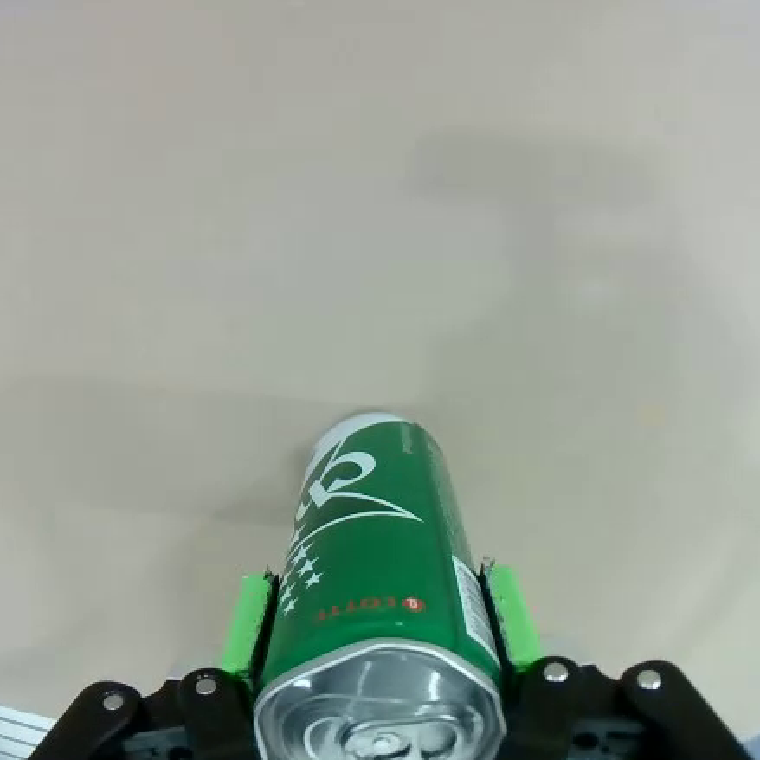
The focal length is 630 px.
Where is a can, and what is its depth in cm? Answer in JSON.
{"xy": [378, 702], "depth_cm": 10.0}
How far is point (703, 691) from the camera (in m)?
0.264
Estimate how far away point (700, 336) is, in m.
0.208
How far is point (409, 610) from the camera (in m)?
0.106
